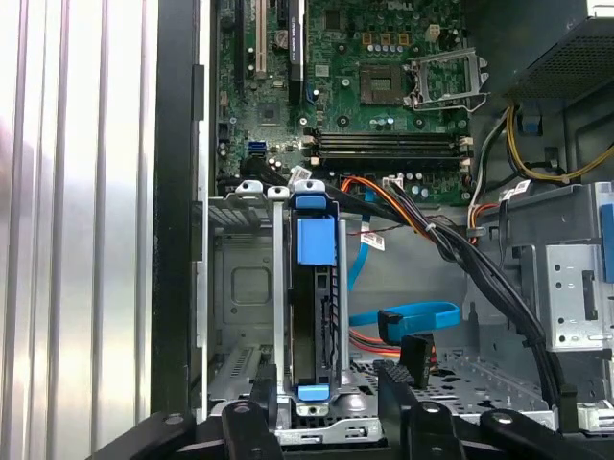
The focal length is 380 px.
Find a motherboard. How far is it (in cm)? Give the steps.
Position in the image: (320, 98)
Opposite edges: (218, 102), (457, 102)
Size in pixels = 457 − 218 = 239 px
True size ≈ 23.0 cm
Distance from the camera = focal length × true size ÷ size in pixels = 380 × 23.0 ÷ 239 = 36.6 cm
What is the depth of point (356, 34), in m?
0.376
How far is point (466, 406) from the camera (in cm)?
24.2
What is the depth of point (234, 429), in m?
0.096
